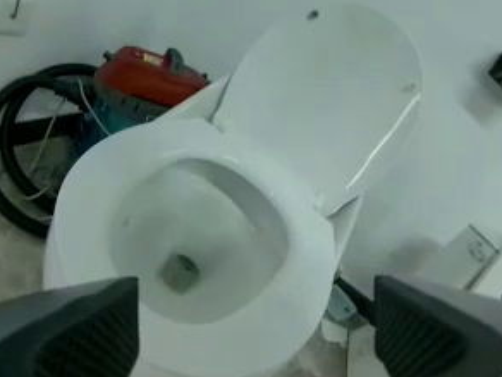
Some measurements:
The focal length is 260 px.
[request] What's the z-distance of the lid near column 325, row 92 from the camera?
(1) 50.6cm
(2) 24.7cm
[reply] 1
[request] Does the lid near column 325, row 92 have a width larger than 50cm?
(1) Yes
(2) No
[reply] 2
